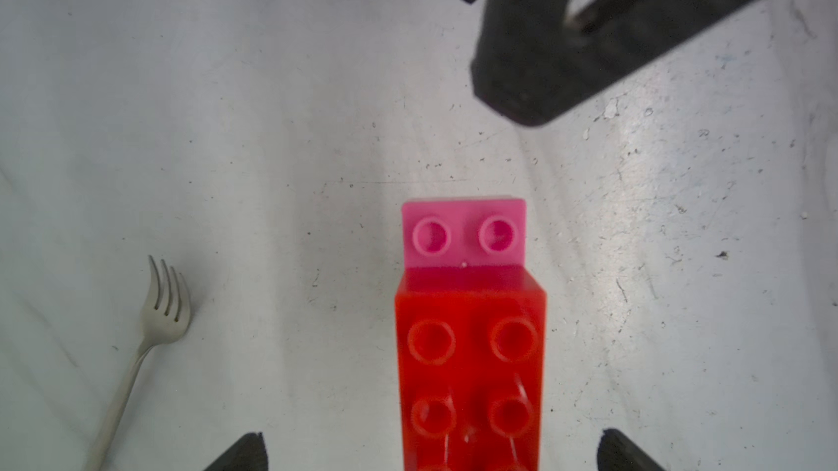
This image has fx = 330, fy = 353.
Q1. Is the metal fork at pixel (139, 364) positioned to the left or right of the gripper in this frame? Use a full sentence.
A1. From the hand's current position, the metal fork at pixel (139, 364) is to the left.

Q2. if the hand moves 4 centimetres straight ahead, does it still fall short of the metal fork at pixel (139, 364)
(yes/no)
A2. Yes.

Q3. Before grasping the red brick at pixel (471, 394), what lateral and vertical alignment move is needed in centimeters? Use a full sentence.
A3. Centering the claw on the red brick at pixel (471, 394) means moving it 1.0 centimetres to the right and 2.9 centimetres up.

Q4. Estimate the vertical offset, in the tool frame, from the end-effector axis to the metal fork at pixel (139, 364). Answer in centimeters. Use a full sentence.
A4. The up/down move of the end effector in its own frame that lines it up with the metal fork at pixel (139, 364) is 4.6 centimetres down.

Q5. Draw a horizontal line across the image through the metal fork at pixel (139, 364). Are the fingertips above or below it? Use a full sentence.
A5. The fingertips appear below the metal fork at pixel (139, 364) in the image.

